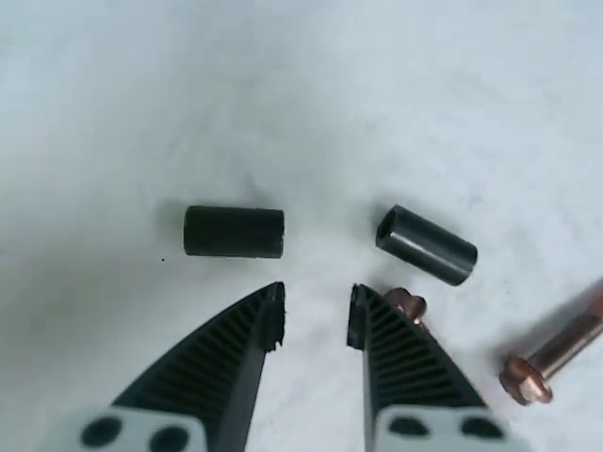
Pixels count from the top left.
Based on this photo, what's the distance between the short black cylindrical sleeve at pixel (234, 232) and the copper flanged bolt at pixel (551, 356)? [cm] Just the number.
12.3
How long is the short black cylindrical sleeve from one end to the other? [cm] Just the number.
3.4
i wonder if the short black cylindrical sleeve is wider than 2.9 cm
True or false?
False.
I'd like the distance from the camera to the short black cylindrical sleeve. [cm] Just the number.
14.3
